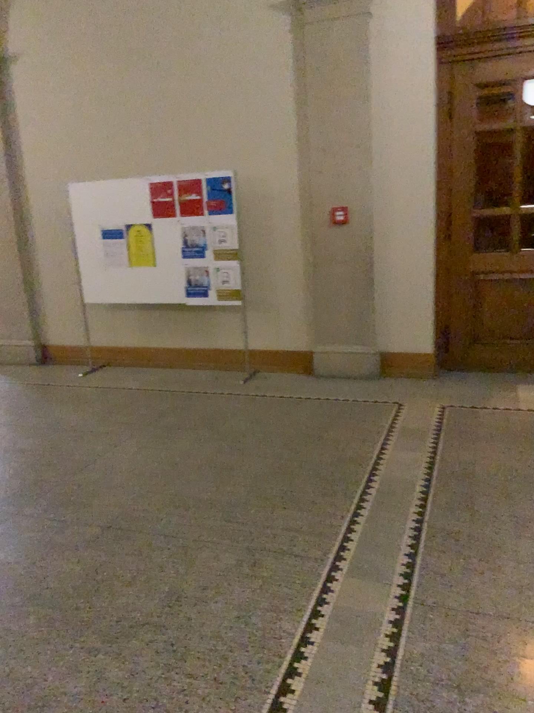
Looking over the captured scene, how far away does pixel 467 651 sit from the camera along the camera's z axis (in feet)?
6.86

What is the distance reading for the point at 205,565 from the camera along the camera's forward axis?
2.70 metres

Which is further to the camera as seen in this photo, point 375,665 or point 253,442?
point 253,442

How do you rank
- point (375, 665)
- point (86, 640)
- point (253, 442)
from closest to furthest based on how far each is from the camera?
point (375, 665) < point (86, 640) < point (253, 442)

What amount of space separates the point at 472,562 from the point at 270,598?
0.91 meters

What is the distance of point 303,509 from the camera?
124 inches

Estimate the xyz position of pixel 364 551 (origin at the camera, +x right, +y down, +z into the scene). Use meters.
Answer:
(0.46, 0.94, 2.74)

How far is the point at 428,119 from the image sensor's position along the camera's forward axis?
16.1 ft

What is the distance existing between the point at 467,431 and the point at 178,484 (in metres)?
1.99

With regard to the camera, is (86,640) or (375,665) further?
(86,640)

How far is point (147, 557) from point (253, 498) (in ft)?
2.37

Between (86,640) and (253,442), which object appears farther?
(253,442)

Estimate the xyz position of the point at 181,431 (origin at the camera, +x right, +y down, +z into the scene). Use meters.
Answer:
(-0.63, 0.61, 4.38)

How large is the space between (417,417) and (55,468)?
2.57 metres

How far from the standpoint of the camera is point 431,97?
4922mm

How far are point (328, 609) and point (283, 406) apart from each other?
2535mm

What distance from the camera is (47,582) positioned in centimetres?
264

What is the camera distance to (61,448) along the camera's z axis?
13.8 ft

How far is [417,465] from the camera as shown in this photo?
11.8 feet

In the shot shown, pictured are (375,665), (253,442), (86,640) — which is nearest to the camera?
(375,665)

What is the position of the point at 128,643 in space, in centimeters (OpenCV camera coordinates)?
(-52, 111, 224)

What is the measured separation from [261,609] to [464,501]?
1.34m

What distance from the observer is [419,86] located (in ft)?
16.2
